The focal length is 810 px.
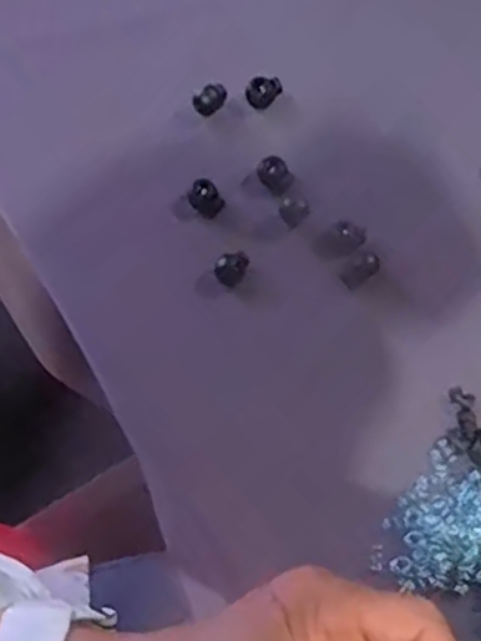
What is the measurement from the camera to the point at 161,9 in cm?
48.3

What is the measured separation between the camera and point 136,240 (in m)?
0.455

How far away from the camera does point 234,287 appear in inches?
17.10

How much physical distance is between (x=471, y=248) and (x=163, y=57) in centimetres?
19.7

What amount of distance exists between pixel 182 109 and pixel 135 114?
2.6 centimetres

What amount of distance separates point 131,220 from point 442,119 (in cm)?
23.1

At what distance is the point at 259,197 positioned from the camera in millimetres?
455

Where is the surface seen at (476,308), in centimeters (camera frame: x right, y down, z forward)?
(12.4, -0.5, 42.7)

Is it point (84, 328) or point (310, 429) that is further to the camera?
point (84, 328)

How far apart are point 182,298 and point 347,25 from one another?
21.6 centimetres

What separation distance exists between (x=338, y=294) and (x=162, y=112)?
0.458ft

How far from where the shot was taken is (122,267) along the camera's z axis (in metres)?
0.454

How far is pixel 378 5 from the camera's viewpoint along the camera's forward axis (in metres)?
0.547

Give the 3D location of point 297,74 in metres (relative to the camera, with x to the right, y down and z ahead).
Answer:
(0.034, -0.141, 0.506)

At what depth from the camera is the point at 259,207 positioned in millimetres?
452

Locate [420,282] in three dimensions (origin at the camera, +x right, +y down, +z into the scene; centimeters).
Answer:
(9.5, -1.9, 43.1)

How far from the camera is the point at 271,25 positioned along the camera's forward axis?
19.93 inches

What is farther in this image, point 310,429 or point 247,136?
point 247,136

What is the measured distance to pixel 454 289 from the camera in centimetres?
43.1

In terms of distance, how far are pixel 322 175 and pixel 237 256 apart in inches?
2.98
